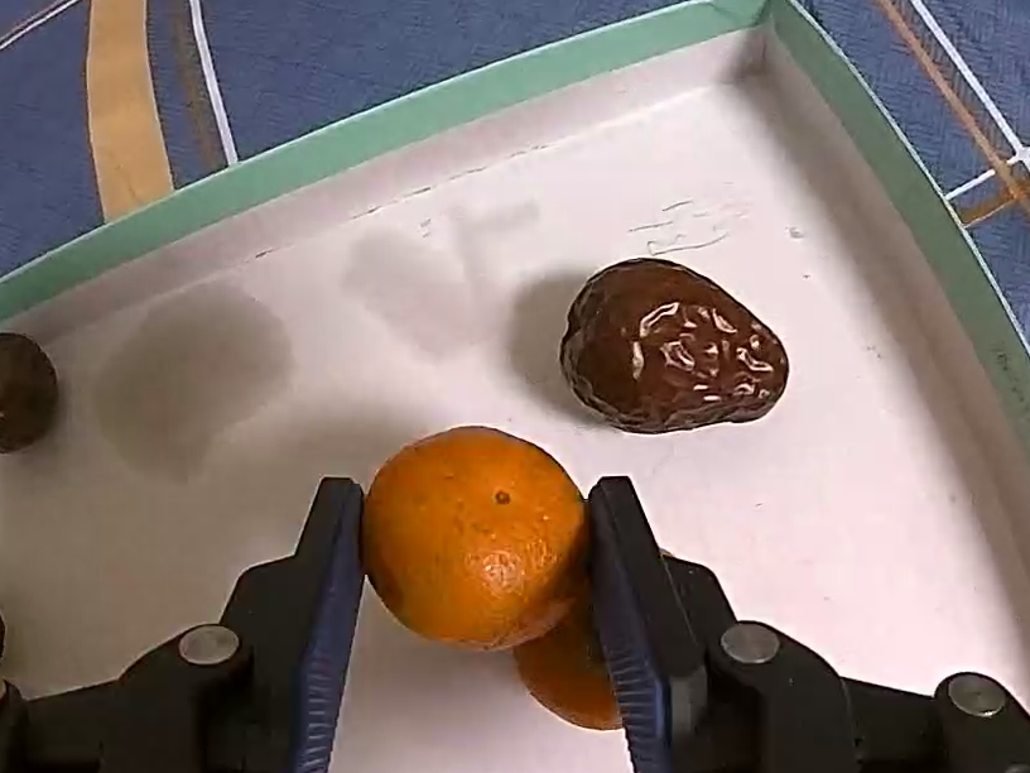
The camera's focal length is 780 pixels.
One person says the wrinkled brown fruit at (672, 365) is left of the orange at (477, 536) in the camera view; another says right. Which word did the correct person use: right or left?
A) left
B) right
-> B
If this photo were printed on thin paper, held up to a light and viewed from the back, on which side would the wrinkled brown fruit at (672, 365) be: left or right?
A) left
B) right
-> A
